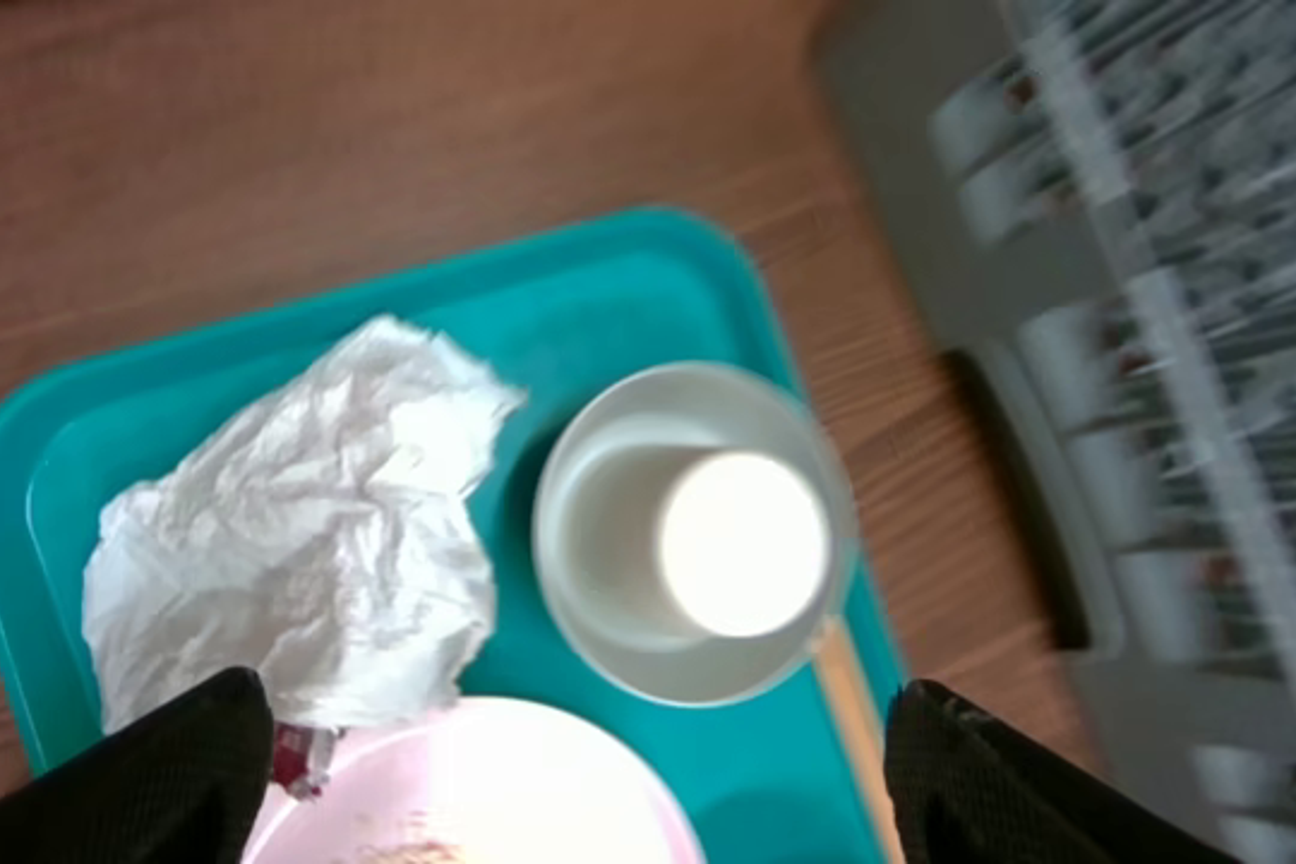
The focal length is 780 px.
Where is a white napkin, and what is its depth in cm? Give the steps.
Position in the image: (289, 562)
Endpoints: (102, 527), (467, 520)
Span in the image = sqrt((467 - 102)^2 + (527 - 520)^2) = 365 px
True span ≈ 12.1 cm
Depth = focal length * true span / span in the image = 780 * 12.1 / 365 = 25.9 cm
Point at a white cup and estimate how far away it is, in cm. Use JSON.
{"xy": [702, 529], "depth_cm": 23.3}
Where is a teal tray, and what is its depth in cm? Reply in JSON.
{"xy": [615, 296], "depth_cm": 33.0}
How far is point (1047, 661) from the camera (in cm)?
37.1
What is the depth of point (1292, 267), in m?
0.39
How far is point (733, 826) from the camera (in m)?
0.32
